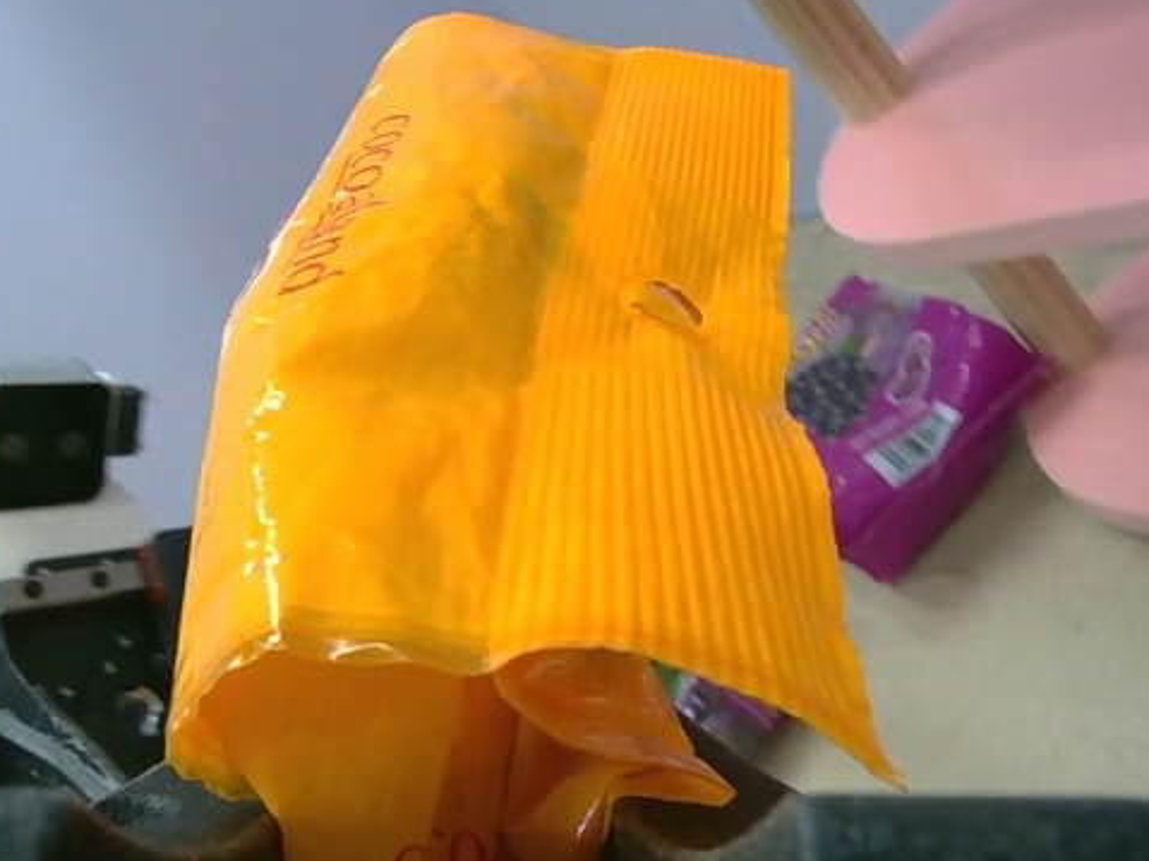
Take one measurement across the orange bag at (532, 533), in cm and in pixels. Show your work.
Real size ≈ 5.3 cm
Endpoints: (189, 585), (825, 489)
Size in pixels = √((825 − 189)² + (585 − 489)²) = 643 px
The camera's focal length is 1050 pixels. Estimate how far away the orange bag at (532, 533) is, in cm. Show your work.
Distance from the camera = focal length × real size ÷ size in pixels = 1050 × 5.3 ÷ 643 = 8.7 cm
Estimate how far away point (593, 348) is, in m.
0.090
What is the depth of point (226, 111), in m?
0.777
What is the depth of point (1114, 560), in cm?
44.3
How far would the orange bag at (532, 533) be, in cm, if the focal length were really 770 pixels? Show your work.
Distance from the camera = focal length × real size ÷ size in pixels = 770 × 5.3 ÷ 643 = 6.3 cm
